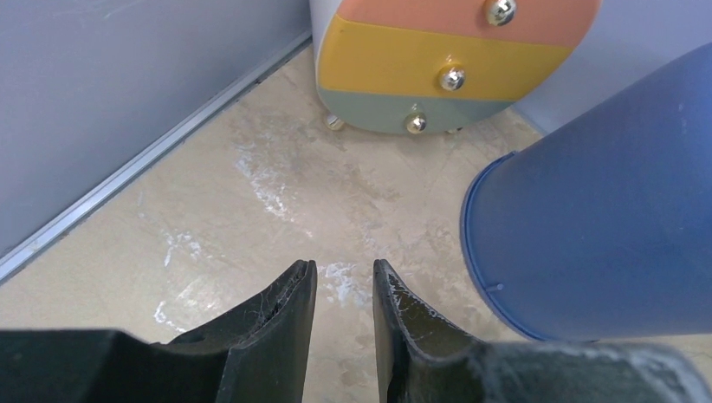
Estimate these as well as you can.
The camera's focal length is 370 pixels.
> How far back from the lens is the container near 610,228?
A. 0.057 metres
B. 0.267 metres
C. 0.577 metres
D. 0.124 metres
B
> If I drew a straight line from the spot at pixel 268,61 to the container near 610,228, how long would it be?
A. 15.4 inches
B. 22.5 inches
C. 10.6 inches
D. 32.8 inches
A
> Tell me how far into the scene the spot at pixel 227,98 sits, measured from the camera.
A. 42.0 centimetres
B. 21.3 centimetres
A
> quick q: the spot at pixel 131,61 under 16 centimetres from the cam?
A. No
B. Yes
A
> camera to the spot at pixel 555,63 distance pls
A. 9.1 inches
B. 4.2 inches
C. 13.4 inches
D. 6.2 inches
C
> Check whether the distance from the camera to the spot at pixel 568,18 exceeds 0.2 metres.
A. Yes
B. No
A
